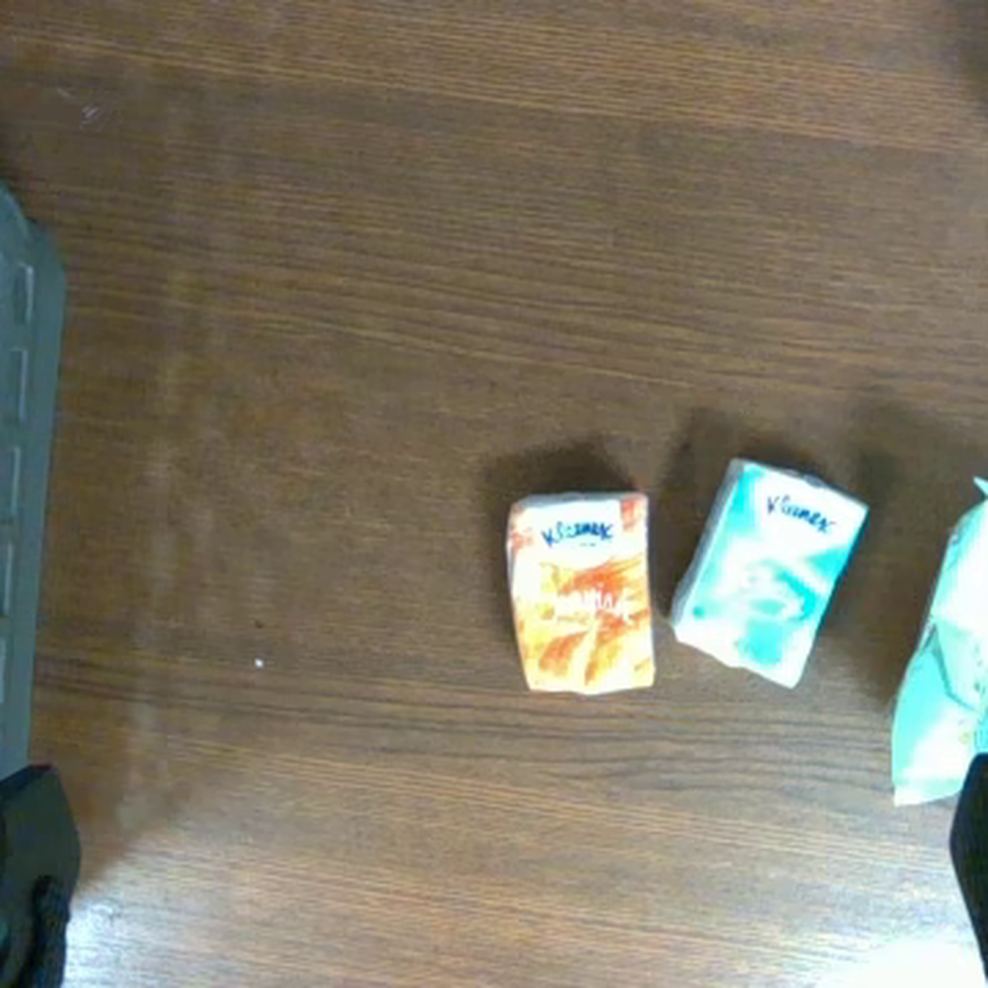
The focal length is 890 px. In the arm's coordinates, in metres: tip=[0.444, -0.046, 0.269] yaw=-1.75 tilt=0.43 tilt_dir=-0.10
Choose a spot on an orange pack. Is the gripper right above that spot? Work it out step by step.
Orange pack: pixel (577, 533)
Spot straight below the gripper: (544, 567)
Error right in the image ~ 0.012 m
Error up in the image ~ 0.013 m
Image right, in the arm's axes = (cos(yaw), sin(yaw)) = (cos(-1.75), sin(-1.75)) = (-0.178, -0.984)
Image up, in the arm's axes = (-sin(yaw), cos(yaw)) = (0.984, -0.178)
Move = error right * image right + error up * image up = 0.012 * (-0.178, -0.984) + 0.013 * (0.984, -0.178) = (0.011, -0.014) m
Target = tip + move = (0.444, -0.046) + (0.011, -0.014) = (0.455, -0.060) m
Length of the move = sqrt(0.011**2 + (-0.014)**2) = 0.018 m
Lined up (within 0.02 m)? 0.018 < 0.02, so yes
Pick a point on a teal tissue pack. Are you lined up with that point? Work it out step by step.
Teal tissue pack: pixel (783, 522)
Spot straight below the gripper: (544, 567)
Error right in the image ~ 0.090 m
Error up in the image ~ 0.018 m
Image right, in the arm's axes = (cos(yaw), sin(yaw)) = (cos(-1.75), sin(-1.75)) = (-0.178, -0.984)
Image up, in the arm's axes = (-sin(yaw), cos(yaw)) = (0.984, -0.178)
Move = error right * image right + error up * image up = 0.090 * (-0.178, -0.984) + 0.018 * (0.984, -0.178) = (0.002, -0.092) m
Target = tip + move = (0.444, -0.046) + (0.002, -0.092) = (0.446, -0.138) m
Length of the move = sqrt(0.002**2 + (-0.092)**2) = 0.092 m
Lined up (within 0.02 m)? 0.092 >= 0.02, so no
